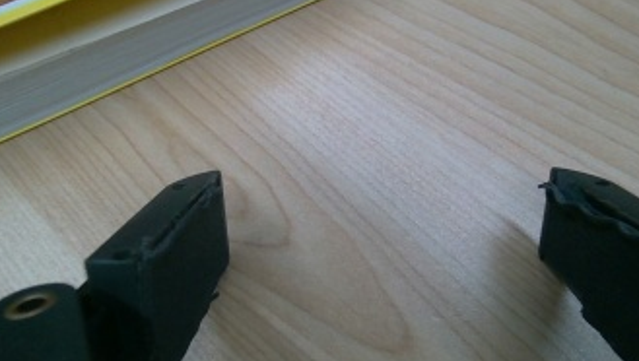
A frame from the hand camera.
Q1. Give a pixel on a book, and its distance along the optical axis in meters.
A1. (133, 18), 0.120 metres

